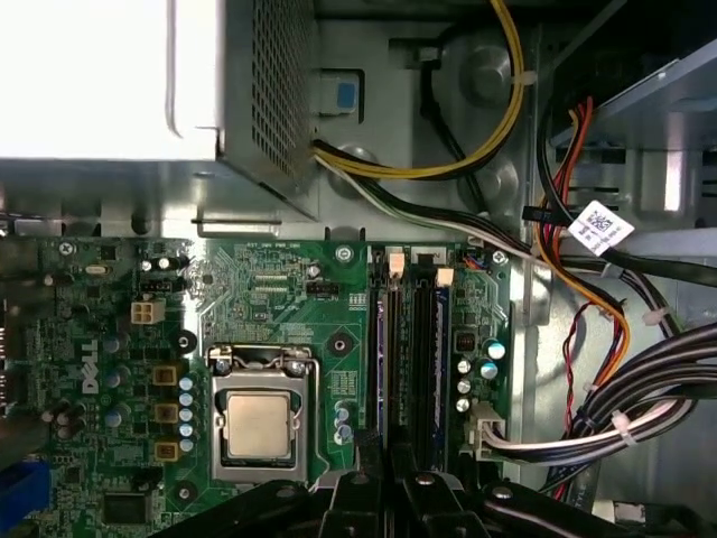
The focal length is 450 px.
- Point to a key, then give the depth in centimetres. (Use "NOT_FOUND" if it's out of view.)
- NOT_FOUND
- Estimate the camera's range to the square silver processor socket at [259, 426]. (Use "NOT_FOUND" if it's out of view.)
- 20.7 cm
